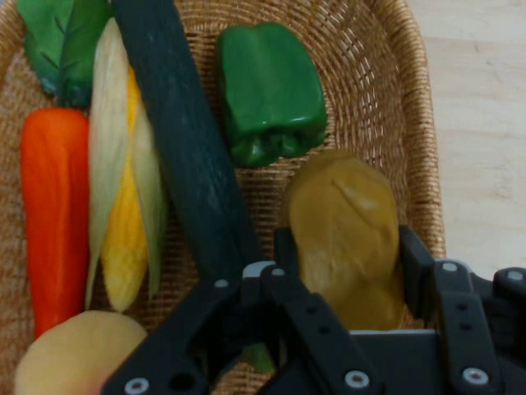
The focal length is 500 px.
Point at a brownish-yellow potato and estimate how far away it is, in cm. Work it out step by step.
Pixel: (350, 238)
Endpoints: (296, 245), (399, 236)
Size in the image = sqrt((399 - 296)**2 + (245 - 236)**2) = 103 px
Real size ~ 3.8 cm
Distance = focal length * real size / size in the image = 500 * 3.8 / 103 = 18.4 cm
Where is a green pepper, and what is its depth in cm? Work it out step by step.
Pixel: (267, 90)
Endpoints: (259, 24), (281, 157)
Size in the image = sqrt((281 - 259)**2 + (157 - 24)**2) = 135 px
Real size ~ 8.2 cm
Distance = focal length * real size / size in the image = 500 * 8.2 / 135 = 30.4 cm
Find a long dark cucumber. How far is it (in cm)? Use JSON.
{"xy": [186, 156], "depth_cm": 27.1}
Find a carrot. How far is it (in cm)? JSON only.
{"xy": [54, 205], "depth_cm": 29.3}
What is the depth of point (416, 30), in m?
0.285
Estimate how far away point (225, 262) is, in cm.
25.8
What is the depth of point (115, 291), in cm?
29.3
